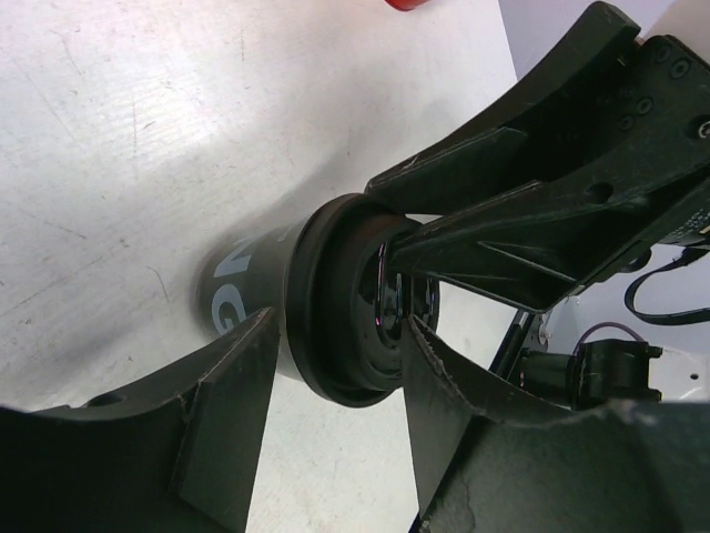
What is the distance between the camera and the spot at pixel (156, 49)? 0.215 m
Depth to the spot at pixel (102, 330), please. 0.192 m
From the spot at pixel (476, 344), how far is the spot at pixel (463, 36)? 0.335 m
